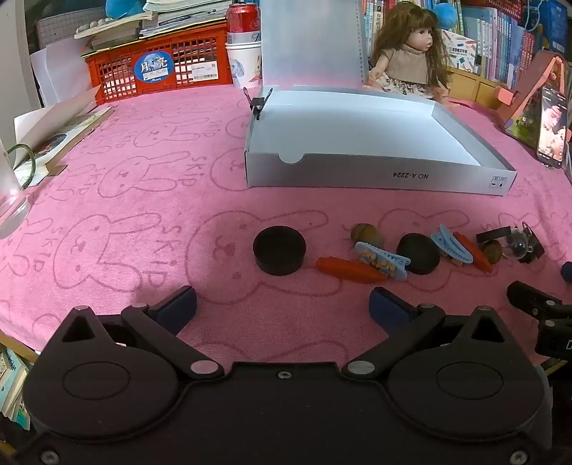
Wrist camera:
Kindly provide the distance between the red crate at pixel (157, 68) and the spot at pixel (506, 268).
approx. 708 millimeters
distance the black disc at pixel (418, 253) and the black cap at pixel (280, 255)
approx. 100 millimeters
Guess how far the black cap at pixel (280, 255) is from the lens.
approx. 167 millimeters
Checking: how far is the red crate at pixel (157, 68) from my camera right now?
approx. 492 millimeters
